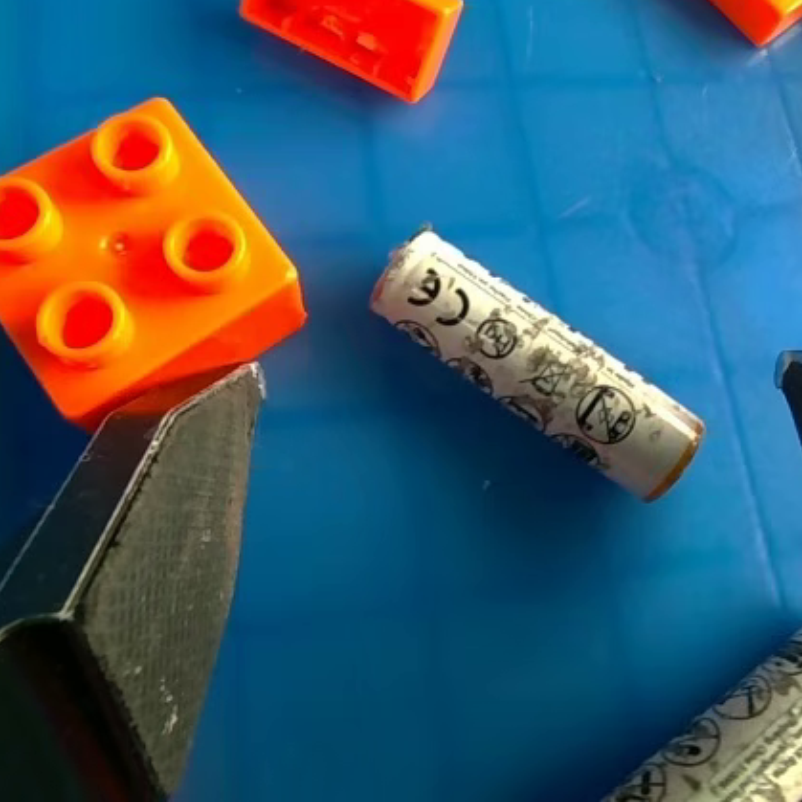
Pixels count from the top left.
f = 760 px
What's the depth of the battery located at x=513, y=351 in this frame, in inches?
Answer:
4.1 in.
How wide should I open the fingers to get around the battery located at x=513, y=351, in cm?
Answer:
1.4 cm.
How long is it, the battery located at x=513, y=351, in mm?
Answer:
49 mm.
